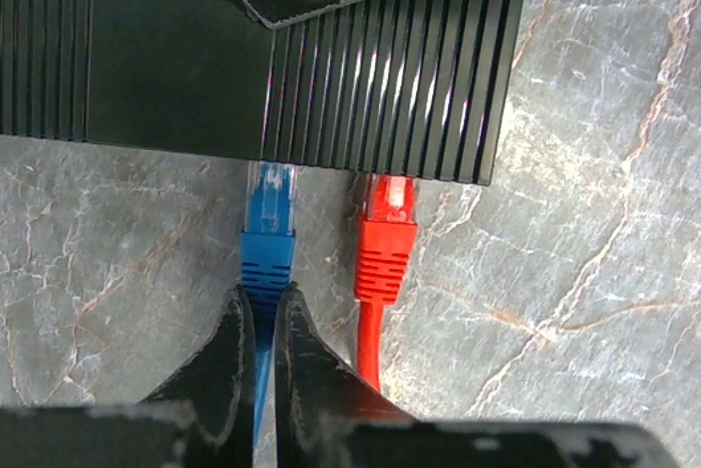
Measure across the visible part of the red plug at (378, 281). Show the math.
True span ~ 1.2 cm
Edge pixels: (356, 279), (402, 284)
Span in pixels = sqrt((402 - 356)**2 + (284 - 279)**2) = 46 px
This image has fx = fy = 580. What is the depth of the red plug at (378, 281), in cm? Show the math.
Depth = focal length * true span / span in pixels = 580 * 1.2 / 46 = 15.1 cm
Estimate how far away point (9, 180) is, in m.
0.153
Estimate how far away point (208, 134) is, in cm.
12.4
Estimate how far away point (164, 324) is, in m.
0.161
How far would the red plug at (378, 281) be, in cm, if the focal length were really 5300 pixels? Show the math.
Depth = focal length * true span / span in pixels = 5300 * 1.2 / 46 = 138.3 cm
